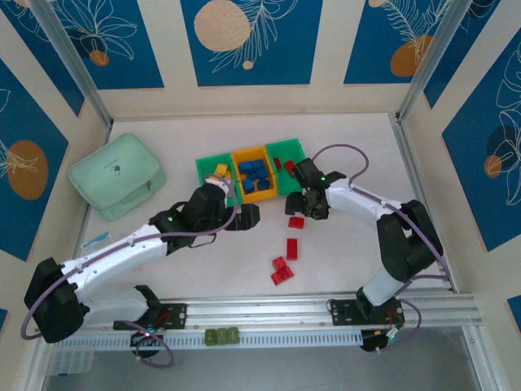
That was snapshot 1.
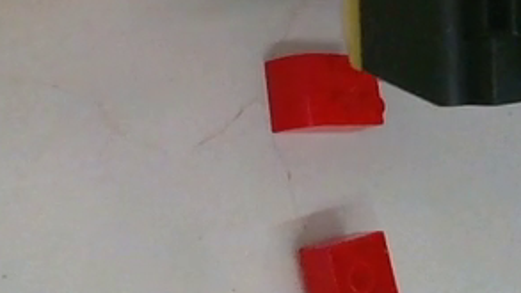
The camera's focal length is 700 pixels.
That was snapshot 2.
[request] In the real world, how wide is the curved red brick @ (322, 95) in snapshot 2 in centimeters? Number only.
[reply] 3.2
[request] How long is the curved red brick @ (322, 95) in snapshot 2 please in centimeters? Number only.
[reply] 5.0
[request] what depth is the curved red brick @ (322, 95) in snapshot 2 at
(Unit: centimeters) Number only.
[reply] 29.3
